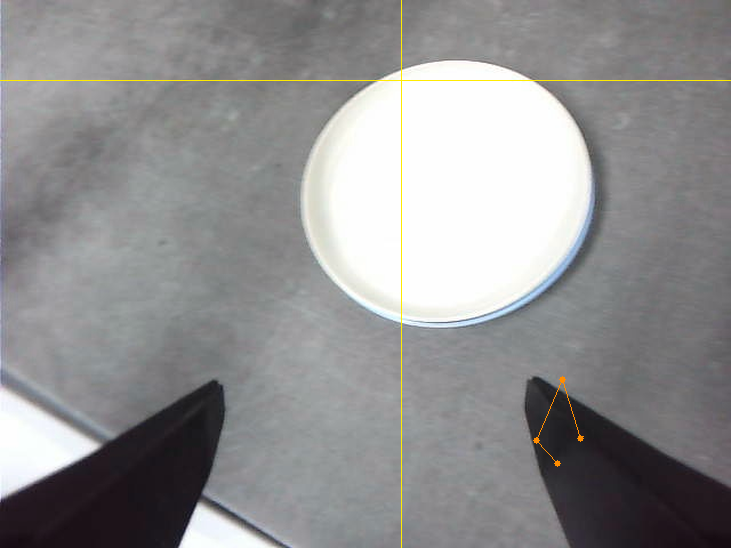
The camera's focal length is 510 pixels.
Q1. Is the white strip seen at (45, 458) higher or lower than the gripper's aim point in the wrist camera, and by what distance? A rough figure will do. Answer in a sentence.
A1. The gripper's vertical error to the white strip seen at (45, 458), expressed in its own frame, is 21 centimetres down.

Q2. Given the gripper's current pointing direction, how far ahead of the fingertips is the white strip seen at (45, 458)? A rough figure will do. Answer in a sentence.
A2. Depth-wise, along the approach, the white strip seen at (45, 458) lies in front of the fingers by 22 centimetres.

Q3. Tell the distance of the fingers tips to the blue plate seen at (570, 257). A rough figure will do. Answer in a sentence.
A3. The gap from the gripper tips to the blue plate seen at (570, 257) is around 26 centimetres.

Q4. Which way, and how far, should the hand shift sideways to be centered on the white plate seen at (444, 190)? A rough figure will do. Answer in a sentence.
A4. The left/right gap between the gripper fingers and the white plate seen at (444, 190) measures 5 centimetres right.

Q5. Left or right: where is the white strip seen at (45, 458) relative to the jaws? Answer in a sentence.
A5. From the hand's current position, the white strip seen at (45, 458) is to the left.

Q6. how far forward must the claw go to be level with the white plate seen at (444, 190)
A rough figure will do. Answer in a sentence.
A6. Along the tool axis, the white plate seen at (444, 190) sits beyond the tool tip by 29 centimetres.

